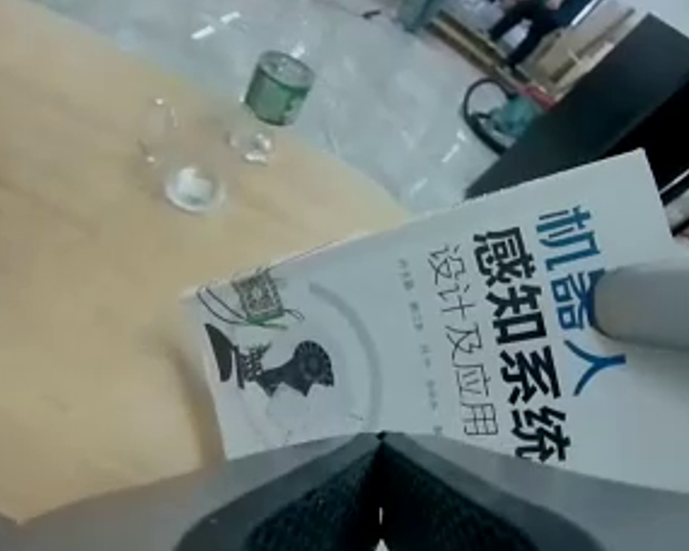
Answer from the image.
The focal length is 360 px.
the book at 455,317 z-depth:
13.9 centimetres.
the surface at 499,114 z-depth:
216.1 centimetres.
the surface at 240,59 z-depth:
130.8 centimetres.
